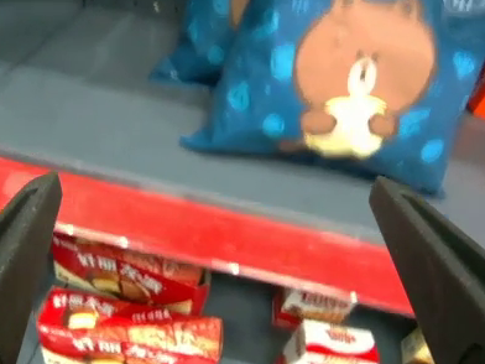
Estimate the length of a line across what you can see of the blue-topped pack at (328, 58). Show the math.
Actual size ≈ 15.3 cm
Edges: (234, 41), (472, 85)
Size in the image = √((472 − 234)² + (85 − 41)²) = 242 px
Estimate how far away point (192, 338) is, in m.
0.496
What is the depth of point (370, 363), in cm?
48.6
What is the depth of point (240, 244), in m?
0.267
